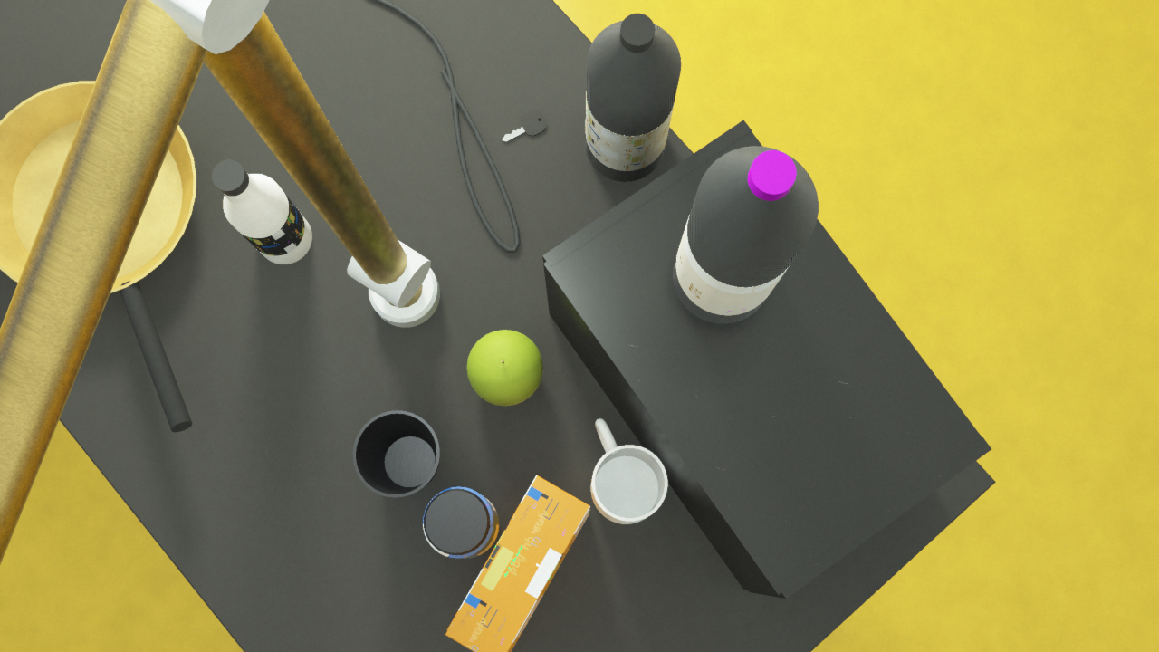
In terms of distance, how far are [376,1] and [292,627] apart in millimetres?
690

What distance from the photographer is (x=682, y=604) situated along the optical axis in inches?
52.64

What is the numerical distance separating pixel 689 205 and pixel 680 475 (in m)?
0.255

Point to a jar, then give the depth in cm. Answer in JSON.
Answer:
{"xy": [460, 523], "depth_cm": 123.4}

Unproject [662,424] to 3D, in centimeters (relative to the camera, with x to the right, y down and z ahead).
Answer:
(7.3, 8.6, 113.0)

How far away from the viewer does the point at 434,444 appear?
4.244ft

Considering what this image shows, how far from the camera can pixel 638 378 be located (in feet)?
3.730

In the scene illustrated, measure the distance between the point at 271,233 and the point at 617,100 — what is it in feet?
1.223

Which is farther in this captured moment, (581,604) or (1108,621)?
(1108,621)

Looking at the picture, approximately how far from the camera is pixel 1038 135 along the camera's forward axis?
2.056m

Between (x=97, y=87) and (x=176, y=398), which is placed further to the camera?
(x=176, y=398)

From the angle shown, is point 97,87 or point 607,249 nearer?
point 97,87

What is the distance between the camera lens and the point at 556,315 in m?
1.334

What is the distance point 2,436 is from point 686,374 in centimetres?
61.5

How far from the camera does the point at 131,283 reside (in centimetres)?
135.2

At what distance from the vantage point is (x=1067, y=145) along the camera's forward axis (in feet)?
6.735

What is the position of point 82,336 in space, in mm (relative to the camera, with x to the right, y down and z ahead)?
(-255, 5, 663)

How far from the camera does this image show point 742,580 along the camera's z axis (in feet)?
4.249
